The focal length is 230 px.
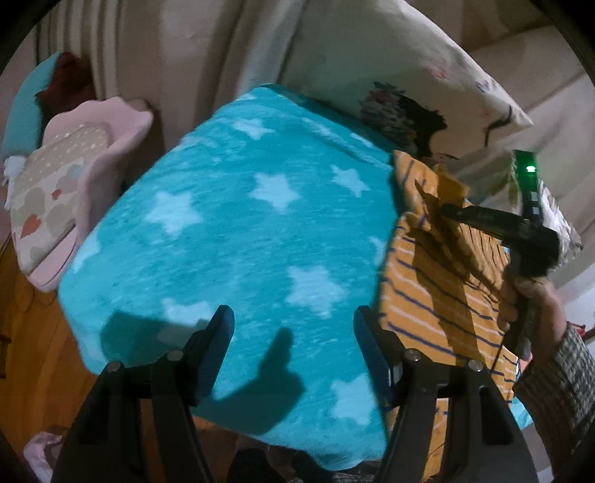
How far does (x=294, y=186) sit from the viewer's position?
0.853 feet

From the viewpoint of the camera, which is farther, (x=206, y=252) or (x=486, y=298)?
(x=486, y=298)

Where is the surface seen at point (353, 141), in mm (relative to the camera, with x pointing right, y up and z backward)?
(97, 179, -342)

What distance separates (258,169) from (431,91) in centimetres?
28.2

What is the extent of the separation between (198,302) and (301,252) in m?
0.110

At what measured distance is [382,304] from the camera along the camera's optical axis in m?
0.217

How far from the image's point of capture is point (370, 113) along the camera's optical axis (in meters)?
0.333

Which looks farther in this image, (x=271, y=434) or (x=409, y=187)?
(x=409, y=187)

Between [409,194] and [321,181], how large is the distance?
0.131 m

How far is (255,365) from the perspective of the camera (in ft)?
0.556

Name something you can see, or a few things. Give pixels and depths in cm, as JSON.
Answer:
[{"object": "pink cushion", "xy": [123, 126], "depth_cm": 43.9}, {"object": "turquoise star-patterned blanket", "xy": [238, 230], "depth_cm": 21.6}]

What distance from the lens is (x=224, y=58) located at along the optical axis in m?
0.307

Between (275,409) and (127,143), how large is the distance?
1.909ft

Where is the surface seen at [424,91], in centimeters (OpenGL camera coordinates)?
(19.2, 23.4, -23.7)

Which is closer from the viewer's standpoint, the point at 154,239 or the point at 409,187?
the point at 154,239

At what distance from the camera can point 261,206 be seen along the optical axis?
23.6 centimetres

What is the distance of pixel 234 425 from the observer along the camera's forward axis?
0.142 metres

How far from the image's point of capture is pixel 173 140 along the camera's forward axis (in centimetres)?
52.2
